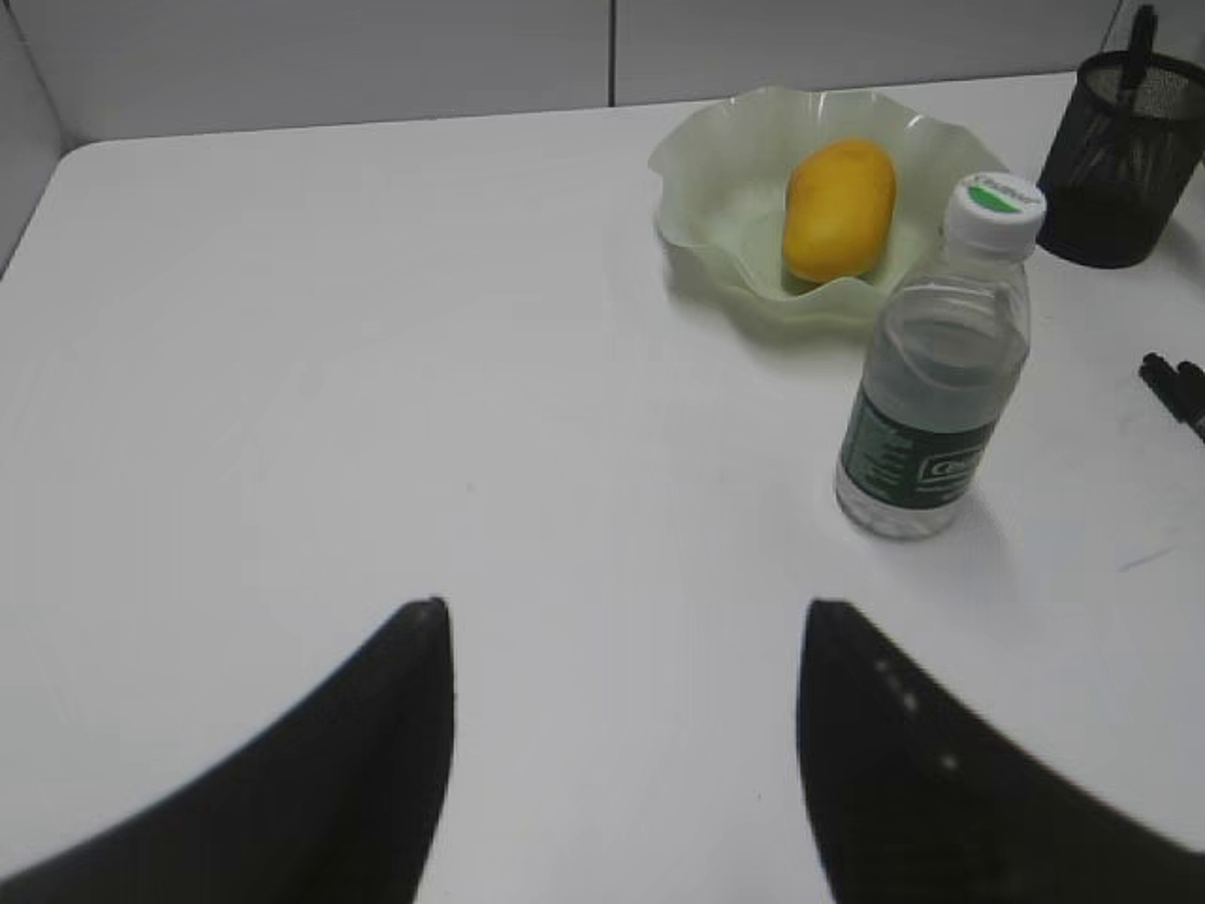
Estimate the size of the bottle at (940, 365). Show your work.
Real span ≈ 16.6 cm
Edge pixels: (871, 529), (1020, 177)
Span in the image = √((1020 − 871)² + (529 − 177)²) = 382 px
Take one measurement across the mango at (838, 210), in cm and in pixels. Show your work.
Real span ≈ 5.9 cm
Edge pixels: (788, 205), (891, 216)
Span in the image = √((891 − 788)² + (216 − 205)²) = 104 px
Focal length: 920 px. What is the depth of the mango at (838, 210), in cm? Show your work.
Depth = focal length × real span ÷ span in the image = 920 × 5.9 ÷ 104 = 52.2 cm
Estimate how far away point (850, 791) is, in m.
0.098
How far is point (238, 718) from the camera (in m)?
0.371
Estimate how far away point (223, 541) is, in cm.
42.9
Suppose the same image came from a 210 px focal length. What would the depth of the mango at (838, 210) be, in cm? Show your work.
Depth = focal length × real span ÷ span in the image = 210 × 5.9 ÷ 104 = 11.9 cm
